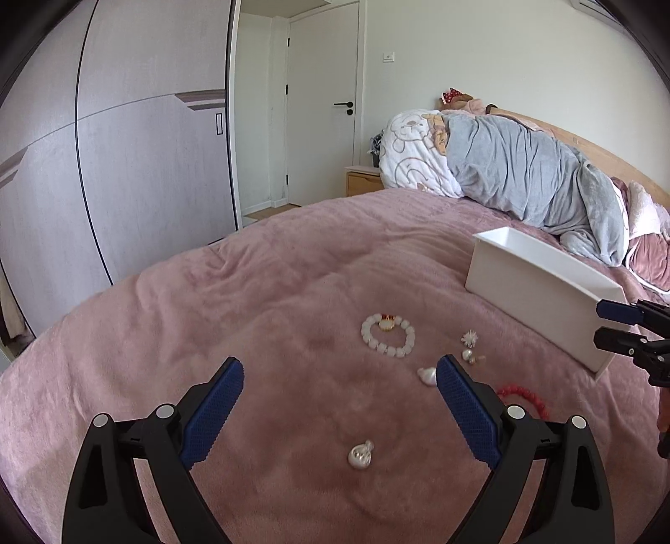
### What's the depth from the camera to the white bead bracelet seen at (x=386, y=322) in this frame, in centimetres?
30 centimetres

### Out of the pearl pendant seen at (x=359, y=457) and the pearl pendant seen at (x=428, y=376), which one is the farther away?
the pearl pendant seen at (x=428, y=376)

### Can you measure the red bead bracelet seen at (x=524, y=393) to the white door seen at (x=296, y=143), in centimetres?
248 centimetres

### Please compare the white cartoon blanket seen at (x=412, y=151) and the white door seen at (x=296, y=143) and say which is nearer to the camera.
the white cartoon blanket

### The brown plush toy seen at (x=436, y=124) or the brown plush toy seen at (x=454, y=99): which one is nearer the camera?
the brown plush toy seen at (x=436, y=124)

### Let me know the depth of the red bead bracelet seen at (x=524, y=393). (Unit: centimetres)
22 centimetres

